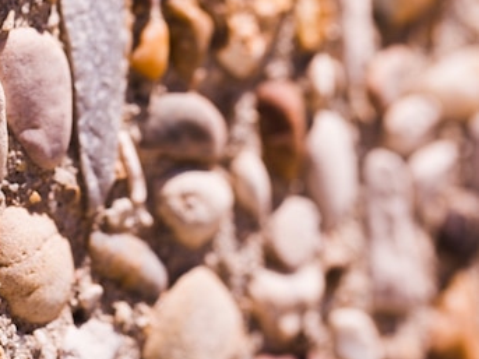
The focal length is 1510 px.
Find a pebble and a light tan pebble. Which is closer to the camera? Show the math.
Pebble: at (395, 236), depth ≈ 28.0 cm
Light tan pebble: at (193, 342), depth ≈ 23.8 cm
Compare the depths: 23.8 < 28.0
Answer: light tan pebble
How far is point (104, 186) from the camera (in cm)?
22.6
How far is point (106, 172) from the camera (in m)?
0.226
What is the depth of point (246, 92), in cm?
25.4
